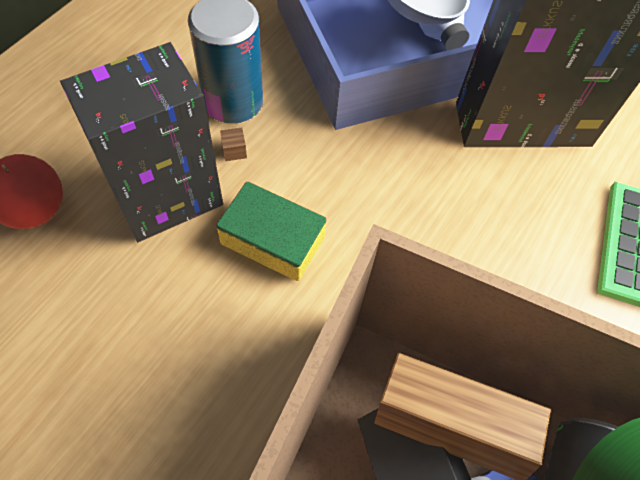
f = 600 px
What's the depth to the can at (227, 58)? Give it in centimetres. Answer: 56.4 centimetres.
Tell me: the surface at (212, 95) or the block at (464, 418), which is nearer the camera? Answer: The block at (464, 418).
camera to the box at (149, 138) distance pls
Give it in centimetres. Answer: 47.0 centimetres.
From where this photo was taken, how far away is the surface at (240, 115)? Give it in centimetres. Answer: 63.9 centimetres.
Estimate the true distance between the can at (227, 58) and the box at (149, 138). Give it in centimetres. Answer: 13.9 centimetres.
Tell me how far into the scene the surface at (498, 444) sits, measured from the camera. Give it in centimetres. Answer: 38.8 centimetres.
